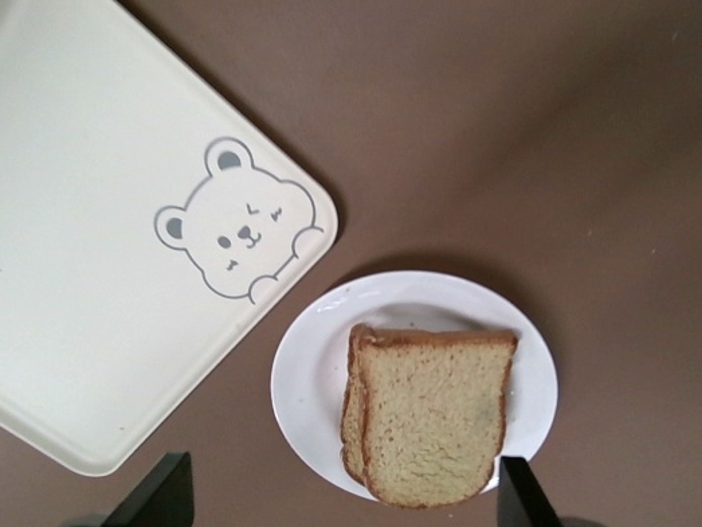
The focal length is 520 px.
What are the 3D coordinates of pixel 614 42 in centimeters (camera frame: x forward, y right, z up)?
(32.2, 16.7, 14.0)

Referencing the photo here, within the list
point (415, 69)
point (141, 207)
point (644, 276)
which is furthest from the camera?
point (141, 207)

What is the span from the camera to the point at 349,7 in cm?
33.6

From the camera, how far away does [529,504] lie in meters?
0.115

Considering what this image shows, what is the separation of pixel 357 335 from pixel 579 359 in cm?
18.2

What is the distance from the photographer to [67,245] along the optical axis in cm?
42.7

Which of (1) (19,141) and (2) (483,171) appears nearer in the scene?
(2) (483,171)

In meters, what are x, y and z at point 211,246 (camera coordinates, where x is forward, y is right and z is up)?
(0.412, -0.108, 0.013)

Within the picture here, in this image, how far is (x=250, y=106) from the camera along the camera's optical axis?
36.9 centimetres

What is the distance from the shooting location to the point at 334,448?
1.487 feet

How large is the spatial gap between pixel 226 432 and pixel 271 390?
3.81 inches

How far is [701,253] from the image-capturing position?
0.363 m

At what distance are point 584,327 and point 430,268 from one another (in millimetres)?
132

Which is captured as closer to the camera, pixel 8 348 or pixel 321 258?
pixel 321 258

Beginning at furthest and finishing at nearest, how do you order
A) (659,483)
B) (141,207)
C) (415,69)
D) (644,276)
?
1. (659,483)
2. (141,207)
3. (644,276)
4. (415,69)

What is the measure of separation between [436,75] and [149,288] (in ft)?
0.912

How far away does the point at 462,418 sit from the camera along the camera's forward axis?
381 millimetres

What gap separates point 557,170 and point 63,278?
15.60 inches

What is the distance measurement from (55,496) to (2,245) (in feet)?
0.908

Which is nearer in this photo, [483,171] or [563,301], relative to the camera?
[483,171]

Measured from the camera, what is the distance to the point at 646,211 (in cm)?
35.7

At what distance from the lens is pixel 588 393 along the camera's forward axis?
16.48 inches

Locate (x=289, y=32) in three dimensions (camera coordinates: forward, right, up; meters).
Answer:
(0.347, -0.040, 0.151)
